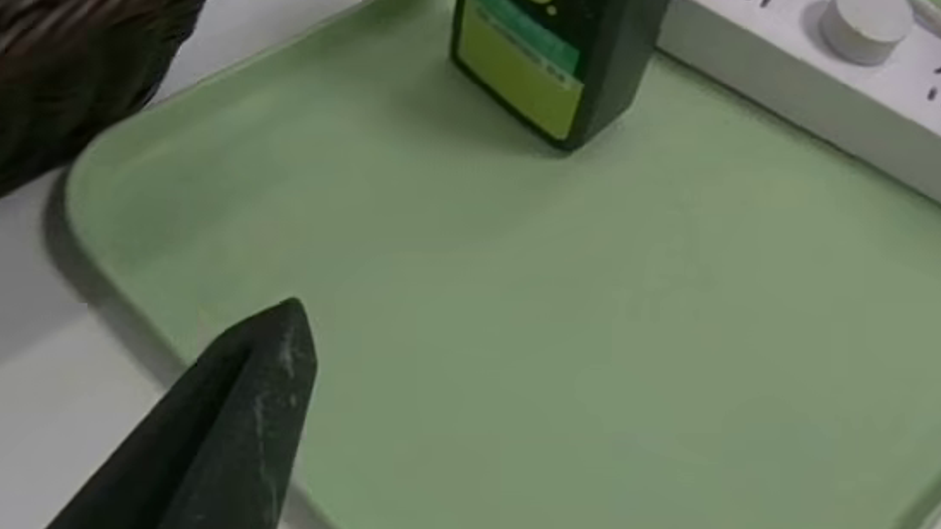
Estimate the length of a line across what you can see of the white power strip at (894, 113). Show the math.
True span: about 5.5 cm
Edges: (868, 161), (937, 36)
Span in the image = sqrt((937 - 868)^2 + (161 - 36)^2) = 143 px
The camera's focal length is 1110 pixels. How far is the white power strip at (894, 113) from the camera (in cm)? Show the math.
Distance from the camera = focal length * true span / span in the image = 1110 * 5.5 / 143 = 42.7 cm
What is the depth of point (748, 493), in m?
0.352
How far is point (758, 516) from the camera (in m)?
0.350
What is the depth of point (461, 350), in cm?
35.2
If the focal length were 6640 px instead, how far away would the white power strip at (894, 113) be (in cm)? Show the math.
Distance from the camera = focal length * true span / span in the image = 6640 * 5.5 / 143 = 255.4 cm
